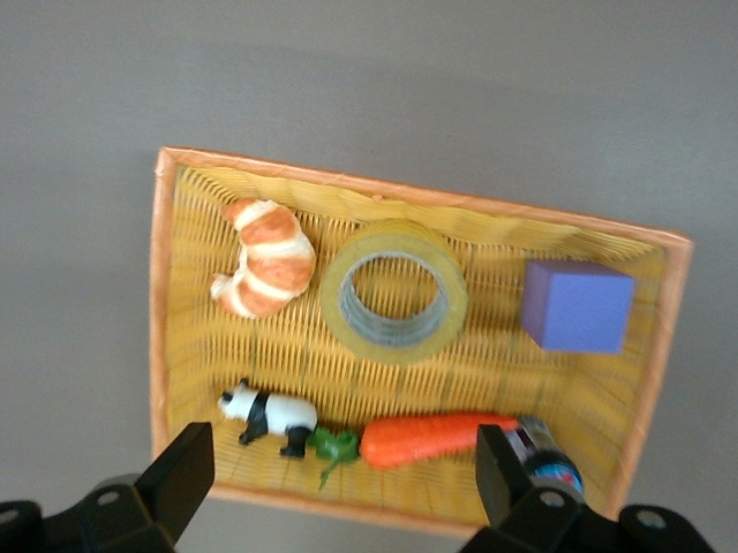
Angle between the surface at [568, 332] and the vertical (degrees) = 88°
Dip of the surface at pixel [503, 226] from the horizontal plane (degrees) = 64°
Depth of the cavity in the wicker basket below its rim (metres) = 0.06 m
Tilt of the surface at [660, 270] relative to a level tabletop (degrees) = 54°
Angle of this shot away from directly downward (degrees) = 12°
